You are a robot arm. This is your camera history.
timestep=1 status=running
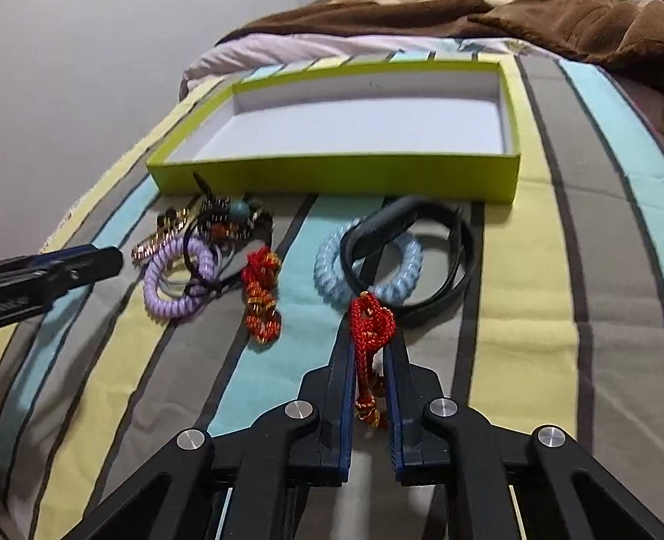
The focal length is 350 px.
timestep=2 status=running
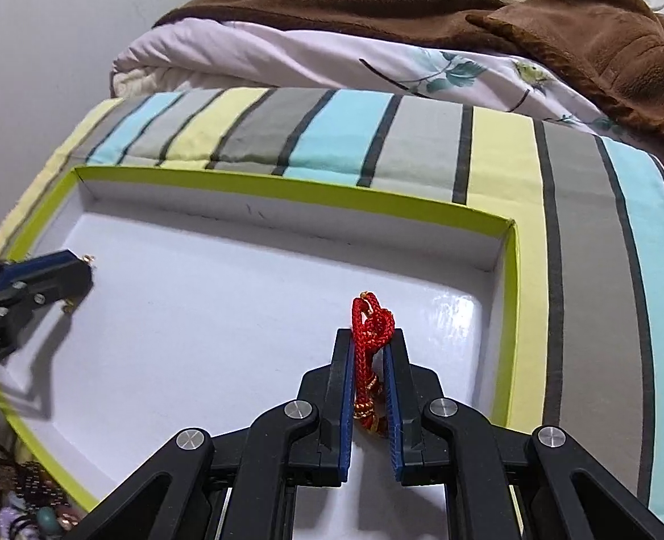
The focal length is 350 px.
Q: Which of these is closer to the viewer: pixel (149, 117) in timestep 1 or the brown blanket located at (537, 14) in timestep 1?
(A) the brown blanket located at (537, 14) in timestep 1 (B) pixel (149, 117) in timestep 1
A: (A) the brown blanket located at (537, 14) in timestep 1
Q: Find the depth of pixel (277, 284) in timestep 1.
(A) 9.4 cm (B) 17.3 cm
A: (B) 17.3 cm
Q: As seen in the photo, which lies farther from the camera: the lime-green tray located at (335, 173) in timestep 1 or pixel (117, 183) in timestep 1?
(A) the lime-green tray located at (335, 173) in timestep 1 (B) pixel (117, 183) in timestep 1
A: (B) pixel (117, 183) in timestep 1
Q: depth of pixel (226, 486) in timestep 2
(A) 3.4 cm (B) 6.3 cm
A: (B) 6.3 cm
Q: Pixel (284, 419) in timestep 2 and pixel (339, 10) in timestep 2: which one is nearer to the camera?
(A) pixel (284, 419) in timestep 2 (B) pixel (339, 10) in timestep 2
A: (A) pixel (284, 419) in timestep 2
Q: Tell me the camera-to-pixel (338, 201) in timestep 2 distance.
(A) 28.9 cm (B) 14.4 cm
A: (B) 14.4 cm
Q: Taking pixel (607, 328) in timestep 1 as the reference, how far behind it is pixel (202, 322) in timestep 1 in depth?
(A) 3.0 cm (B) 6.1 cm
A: (B) 6.1 cm
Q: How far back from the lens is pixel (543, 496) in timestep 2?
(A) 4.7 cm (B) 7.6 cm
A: (A) 4.7 cm
